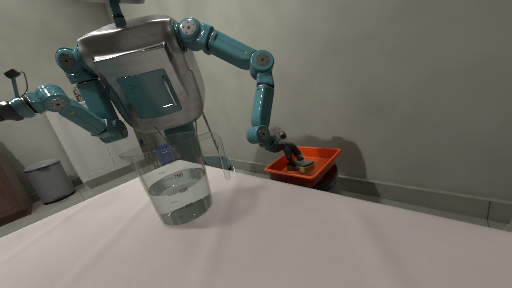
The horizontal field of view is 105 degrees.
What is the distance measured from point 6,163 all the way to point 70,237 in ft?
7.697

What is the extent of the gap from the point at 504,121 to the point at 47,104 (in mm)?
1435

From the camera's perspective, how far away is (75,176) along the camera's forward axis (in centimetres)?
221.8

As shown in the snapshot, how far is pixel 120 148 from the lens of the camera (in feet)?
7.053

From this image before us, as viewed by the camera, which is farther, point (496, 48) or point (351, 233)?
point (496, 48)

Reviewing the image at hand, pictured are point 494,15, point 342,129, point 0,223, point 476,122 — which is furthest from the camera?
point 0,223

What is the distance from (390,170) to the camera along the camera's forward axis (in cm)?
92.4

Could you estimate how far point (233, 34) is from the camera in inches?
48.98

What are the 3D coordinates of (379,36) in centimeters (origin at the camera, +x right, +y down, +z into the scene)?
(48.5, -42.2, 77.7)

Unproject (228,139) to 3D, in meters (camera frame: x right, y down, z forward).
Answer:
(-0.232, -0.038, 1.669)

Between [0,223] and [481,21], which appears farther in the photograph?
[0,223]

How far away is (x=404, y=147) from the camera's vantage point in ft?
2.803

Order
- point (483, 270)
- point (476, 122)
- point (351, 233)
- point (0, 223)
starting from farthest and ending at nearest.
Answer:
point (0, 223)
point (476, 122)
point (351, 233)
point (483, 270)

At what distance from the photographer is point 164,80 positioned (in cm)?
79.7

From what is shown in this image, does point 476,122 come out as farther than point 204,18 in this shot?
No

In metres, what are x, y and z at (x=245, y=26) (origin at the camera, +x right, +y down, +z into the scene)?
(-0.062, -0.691, 1.165)

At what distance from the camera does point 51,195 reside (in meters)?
1.842

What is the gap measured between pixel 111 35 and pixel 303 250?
0.906m

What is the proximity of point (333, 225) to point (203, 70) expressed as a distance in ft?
5.091

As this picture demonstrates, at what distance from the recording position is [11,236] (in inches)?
17.61

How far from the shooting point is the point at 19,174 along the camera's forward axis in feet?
6.304

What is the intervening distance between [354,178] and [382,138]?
26.1 centimetres

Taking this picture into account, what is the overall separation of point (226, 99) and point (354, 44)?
0.928 metres
